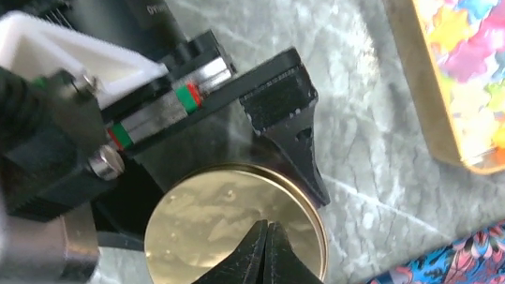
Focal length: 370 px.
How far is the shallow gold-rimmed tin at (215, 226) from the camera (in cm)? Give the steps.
Physical size ~ 7.9 cm
Edges: (146, 233), (320, 217)
Size in pixels = sqrt((320 - 146)**2 + (233 - 217)**2) = 175 px
Depth = focal length * physical size / size in pixels = 370 * 7.9 / 175 = 16.7 cm
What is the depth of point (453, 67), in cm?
19.6
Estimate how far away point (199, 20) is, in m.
0.214
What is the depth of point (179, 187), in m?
0.161
